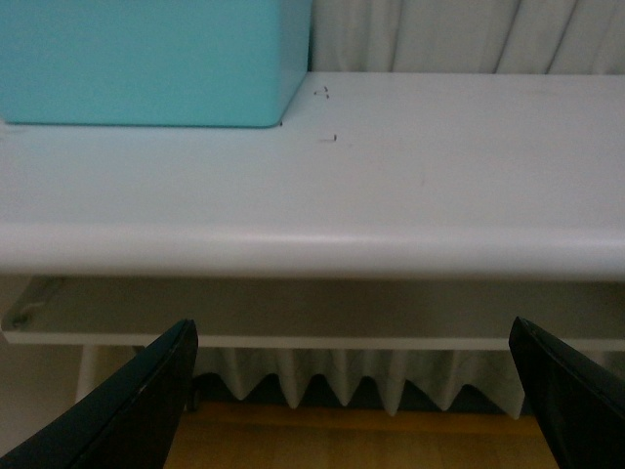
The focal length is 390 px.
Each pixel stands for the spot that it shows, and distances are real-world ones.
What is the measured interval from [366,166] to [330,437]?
0.728 meters

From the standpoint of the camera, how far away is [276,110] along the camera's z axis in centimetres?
34.5

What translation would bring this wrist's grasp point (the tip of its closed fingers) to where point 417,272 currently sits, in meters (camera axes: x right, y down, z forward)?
(0.050, -0.004, 0.116)

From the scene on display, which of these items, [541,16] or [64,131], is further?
[541,16]

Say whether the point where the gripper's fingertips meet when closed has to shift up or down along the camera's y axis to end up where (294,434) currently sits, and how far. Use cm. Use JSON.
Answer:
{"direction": "down", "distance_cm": 40.0}

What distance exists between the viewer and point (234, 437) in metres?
0.839

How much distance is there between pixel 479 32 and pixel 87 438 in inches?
23.90

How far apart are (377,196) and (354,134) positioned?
11.3cm

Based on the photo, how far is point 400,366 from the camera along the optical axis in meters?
0.836

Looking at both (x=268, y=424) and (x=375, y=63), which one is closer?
(x=375, y=63)

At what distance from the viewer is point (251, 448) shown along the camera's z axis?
825 millimetres

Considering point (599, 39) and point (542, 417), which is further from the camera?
point (599, 39)

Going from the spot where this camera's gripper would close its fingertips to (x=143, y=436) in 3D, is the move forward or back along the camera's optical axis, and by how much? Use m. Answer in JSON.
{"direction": "back", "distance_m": 0.027}

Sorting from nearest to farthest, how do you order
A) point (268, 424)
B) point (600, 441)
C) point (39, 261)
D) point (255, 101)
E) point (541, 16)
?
point (600, 441), point (39, 261), point (255, 101), point (541, 16), point (268, 424)

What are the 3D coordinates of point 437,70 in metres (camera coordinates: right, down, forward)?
(0.175, -0.238, 0.545)

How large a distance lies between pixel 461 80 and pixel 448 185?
1.084 feet

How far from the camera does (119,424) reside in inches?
2.62

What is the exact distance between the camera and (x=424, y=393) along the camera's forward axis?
35.03 inches

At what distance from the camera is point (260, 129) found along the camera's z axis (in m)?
0.350

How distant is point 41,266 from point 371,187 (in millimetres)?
206

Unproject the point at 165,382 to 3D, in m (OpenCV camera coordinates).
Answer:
(-0.031, 0.030, 0.082)

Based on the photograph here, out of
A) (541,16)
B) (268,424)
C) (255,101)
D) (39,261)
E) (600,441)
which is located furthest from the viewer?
(268,424)

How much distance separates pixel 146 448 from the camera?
7.6 centimetres

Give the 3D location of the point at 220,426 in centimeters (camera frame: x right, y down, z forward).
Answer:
(-20.2, 40.8, 85.0)

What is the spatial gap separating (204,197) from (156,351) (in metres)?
0.179

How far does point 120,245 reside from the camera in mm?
211

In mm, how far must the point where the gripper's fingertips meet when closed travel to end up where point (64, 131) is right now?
353
